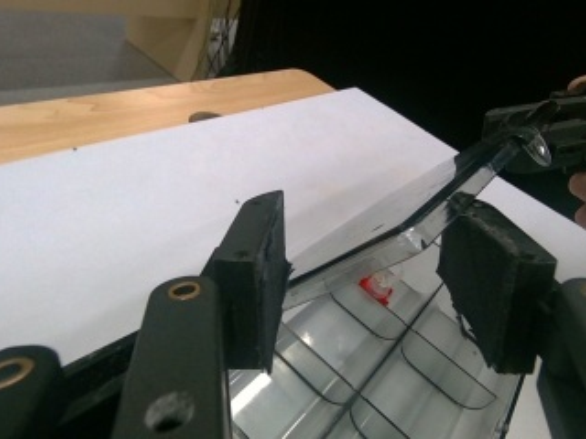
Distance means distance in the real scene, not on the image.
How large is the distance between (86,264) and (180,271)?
5.1cm

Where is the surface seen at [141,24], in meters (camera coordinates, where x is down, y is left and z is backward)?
(-0.949, 0.730, -1.987)

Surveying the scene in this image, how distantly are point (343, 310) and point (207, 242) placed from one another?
0.101 meters

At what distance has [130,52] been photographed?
2004 millimetres

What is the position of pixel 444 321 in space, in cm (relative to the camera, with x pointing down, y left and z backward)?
(7.2, -10.8, -27.5)

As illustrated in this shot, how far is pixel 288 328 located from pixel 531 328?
0.181 m

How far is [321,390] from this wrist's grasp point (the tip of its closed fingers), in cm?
13.8

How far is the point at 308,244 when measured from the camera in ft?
0.983

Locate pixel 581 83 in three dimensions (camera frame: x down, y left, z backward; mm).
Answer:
(-87, -184, -238)

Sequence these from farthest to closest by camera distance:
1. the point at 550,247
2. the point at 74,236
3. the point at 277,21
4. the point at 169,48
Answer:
the point at 169,48, the point at 277,21, the point at 550,247, the point at 74,236

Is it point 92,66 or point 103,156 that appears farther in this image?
point 92,66

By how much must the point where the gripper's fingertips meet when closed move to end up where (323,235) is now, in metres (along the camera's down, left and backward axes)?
(0.010, -0.006, -0.202)

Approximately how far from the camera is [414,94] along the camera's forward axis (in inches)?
38.53

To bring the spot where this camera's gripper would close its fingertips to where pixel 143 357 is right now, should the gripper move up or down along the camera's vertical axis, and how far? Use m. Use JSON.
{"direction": "down", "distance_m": 0.017}

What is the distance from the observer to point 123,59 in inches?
75.90

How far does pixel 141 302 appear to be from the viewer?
22.7cm

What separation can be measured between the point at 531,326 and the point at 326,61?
1216 mm

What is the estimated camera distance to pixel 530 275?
0.218 ft

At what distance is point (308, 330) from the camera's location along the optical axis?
0.242 m

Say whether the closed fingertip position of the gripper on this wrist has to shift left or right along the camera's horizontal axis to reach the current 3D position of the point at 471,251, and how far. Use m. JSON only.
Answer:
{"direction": "right", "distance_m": 0.019}

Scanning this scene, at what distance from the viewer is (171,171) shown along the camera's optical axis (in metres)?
0.319

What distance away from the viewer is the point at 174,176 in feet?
1.036

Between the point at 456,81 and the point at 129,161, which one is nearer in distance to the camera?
the point at 129,161

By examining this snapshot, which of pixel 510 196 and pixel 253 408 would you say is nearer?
pixel 253 408

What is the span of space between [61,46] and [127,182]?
6.398 feet

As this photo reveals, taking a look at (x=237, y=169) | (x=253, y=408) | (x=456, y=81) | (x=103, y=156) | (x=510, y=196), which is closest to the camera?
(x=253, y=408)

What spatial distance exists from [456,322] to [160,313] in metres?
0.258
